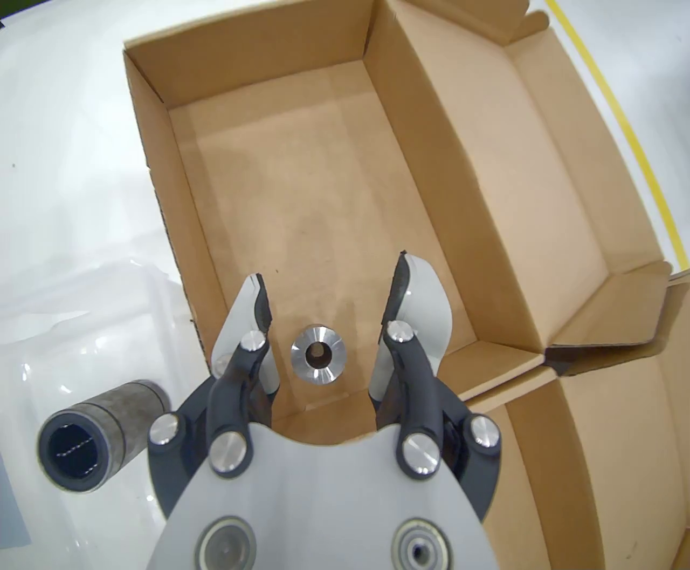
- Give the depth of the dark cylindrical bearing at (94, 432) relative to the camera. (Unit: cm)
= 13.6
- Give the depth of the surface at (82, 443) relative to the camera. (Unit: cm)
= 15.2
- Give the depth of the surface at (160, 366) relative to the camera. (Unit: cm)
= 20.8
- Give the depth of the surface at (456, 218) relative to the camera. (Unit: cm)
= 20.9
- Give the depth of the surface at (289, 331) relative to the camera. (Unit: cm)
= 21.9
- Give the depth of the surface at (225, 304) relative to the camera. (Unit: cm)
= 21.5
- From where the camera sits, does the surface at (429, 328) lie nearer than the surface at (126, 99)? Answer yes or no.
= yes
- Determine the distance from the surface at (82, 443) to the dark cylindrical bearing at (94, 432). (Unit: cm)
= 3.7
